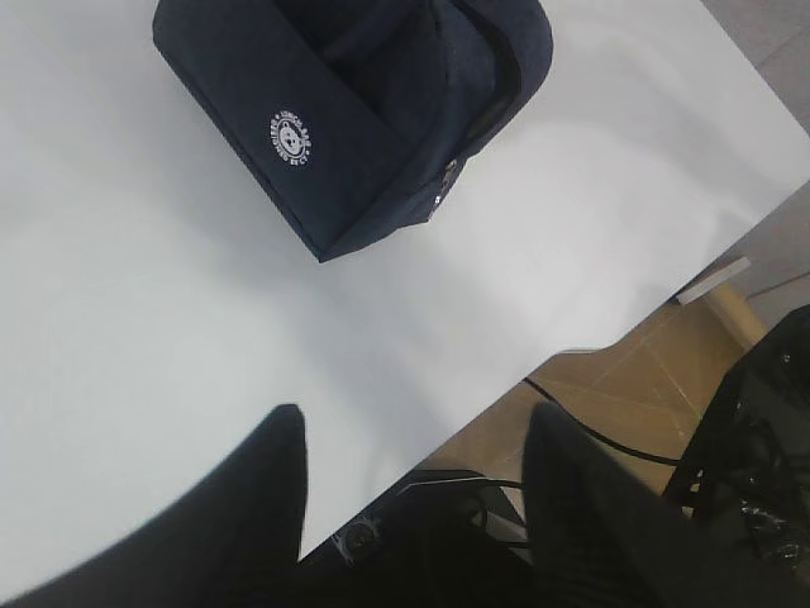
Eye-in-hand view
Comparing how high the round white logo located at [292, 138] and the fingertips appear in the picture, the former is higher.
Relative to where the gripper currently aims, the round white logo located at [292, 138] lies 0.08 metres left and 0.02 metres up.
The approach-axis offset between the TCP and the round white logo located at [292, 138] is 0.33 metres.
